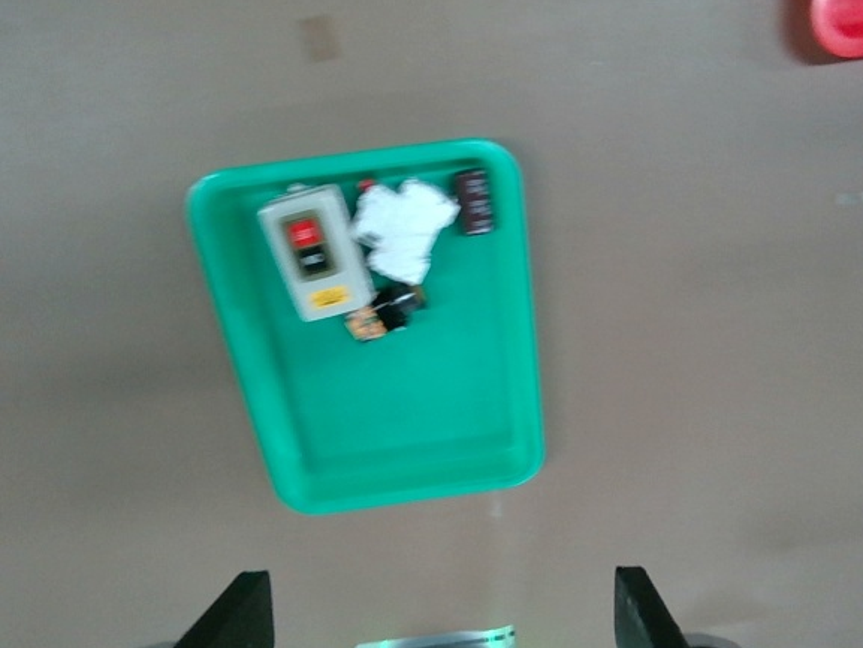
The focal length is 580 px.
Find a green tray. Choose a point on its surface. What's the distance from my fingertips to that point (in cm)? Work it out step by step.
Where the fingertips would meet: at (446, 578), depth: about 16.4 cm
Green tray: at (388, 428), depth: about 57.7 cm
Forward = object depth - fingertip depth = 57.7 - 16.4 = 41.3 cm
Right of the fingertips: about -8.4 cm
Down from the fingertips: about 0.6 cm
Straight-line distance = sqrt(forward^2 + right^2 + down^2) = sqrt(41.3^2 + (-8.4)^2 + 0.6^2) = 42.1 cm
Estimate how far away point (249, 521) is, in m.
0.609
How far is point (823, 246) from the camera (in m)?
0.539
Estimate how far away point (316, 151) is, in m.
0.467
